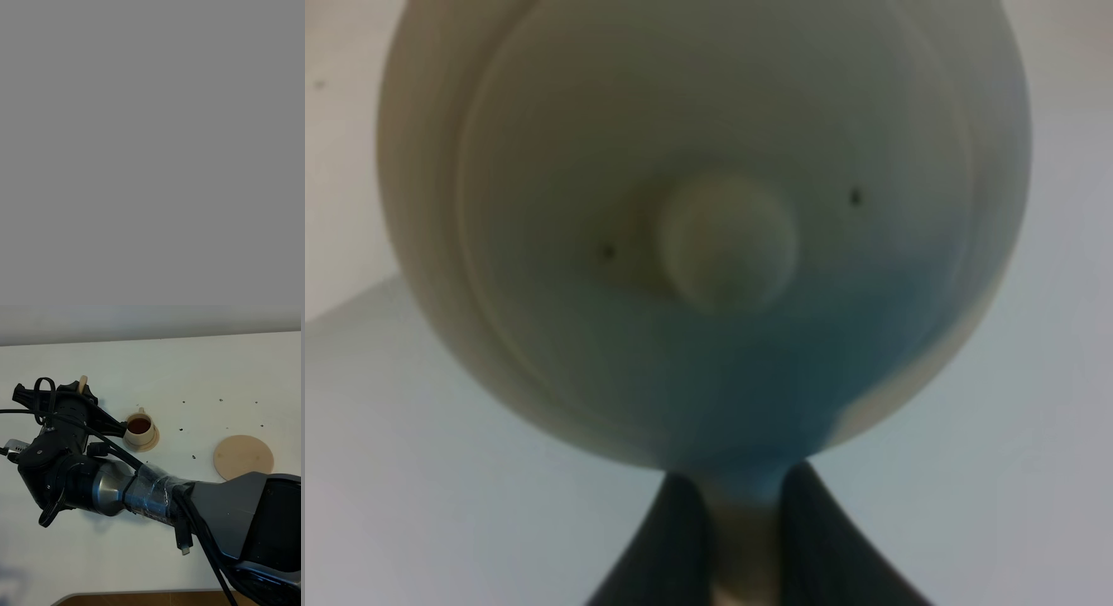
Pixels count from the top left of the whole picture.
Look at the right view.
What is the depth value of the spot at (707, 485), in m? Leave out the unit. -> 0.108
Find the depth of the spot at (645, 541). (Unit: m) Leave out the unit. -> 0.093
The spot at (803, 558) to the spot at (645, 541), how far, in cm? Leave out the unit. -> 1.9
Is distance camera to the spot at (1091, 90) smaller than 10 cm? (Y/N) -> N
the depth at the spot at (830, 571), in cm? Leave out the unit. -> 8.5
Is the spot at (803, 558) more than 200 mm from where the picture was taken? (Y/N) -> N
